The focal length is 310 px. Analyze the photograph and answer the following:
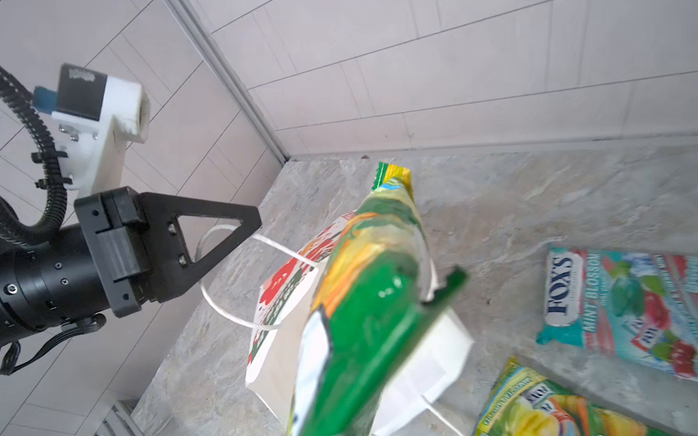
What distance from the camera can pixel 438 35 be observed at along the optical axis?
0.540 m

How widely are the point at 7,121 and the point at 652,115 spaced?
997 mm

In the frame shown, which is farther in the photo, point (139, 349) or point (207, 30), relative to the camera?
point (207, 30)

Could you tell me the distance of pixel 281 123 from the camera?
2.804 feet

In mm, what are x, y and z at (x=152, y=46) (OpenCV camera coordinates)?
(-417, -334, 651)

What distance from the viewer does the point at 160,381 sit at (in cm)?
59.0

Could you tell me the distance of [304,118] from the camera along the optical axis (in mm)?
800

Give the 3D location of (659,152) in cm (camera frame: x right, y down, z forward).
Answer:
(41.5, -7.7, 48.6)

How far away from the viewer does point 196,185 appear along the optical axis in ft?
2.441

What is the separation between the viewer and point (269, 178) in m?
0.930

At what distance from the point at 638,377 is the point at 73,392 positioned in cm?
91.5

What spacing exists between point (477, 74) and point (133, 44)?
0.655 m

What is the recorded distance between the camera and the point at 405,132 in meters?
0.703

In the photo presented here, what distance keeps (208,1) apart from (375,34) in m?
0.366

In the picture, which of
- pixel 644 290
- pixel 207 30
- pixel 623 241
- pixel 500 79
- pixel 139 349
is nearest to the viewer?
pixel 644 290

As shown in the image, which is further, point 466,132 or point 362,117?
point 362,117

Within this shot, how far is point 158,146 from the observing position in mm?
667

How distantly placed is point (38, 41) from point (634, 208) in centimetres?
94.1

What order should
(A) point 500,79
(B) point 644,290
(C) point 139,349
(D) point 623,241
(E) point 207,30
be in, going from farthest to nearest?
(E) point 207,30
(C) point 139,349
(A) point 500,79
(D) point 623,241
(B) point 644,290

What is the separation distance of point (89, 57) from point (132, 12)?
0.125 m

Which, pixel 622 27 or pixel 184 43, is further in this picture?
pixel 184 43

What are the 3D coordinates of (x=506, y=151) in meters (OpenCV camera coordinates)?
(0.269, -0.101, 0.592)

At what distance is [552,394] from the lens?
328 millimetres
